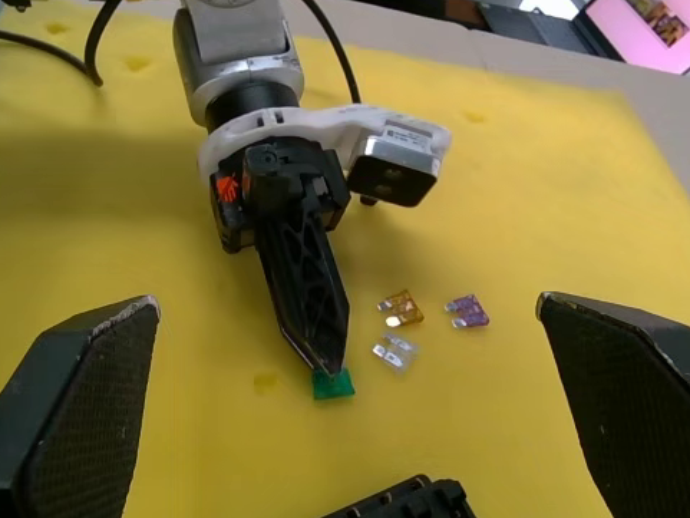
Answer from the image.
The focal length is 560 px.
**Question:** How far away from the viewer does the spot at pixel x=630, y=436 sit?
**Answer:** 8.0 cm

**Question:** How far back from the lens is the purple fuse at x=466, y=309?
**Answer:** 30.4 cm

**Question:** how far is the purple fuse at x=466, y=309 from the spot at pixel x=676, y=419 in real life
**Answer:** 23.4 cm

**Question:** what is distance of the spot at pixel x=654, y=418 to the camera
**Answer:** 7.4 cm

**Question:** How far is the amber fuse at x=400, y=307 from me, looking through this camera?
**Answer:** 28.9 cm

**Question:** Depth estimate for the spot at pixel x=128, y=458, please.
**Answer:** 8.5 cm

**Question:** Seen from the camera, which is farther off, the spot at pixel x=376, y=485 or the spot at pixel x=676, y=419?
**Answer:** the spot at pixel x=376, y=485

